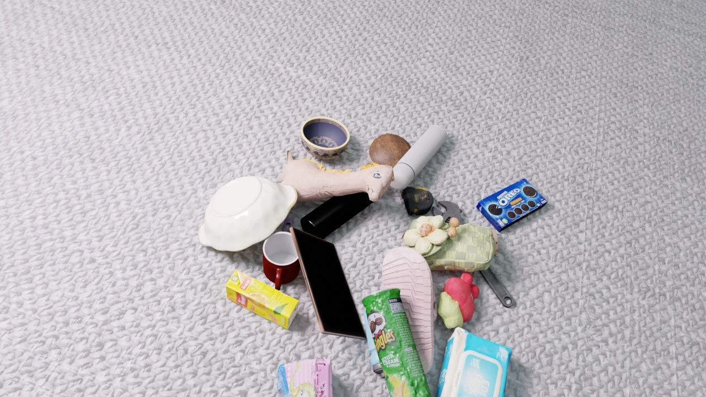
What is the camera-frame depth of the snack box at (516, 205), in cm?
116.8
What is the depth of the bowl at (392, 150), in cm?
121.6
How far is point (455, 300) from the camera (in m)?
0.97
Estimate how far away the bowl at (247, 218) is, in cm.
100.4
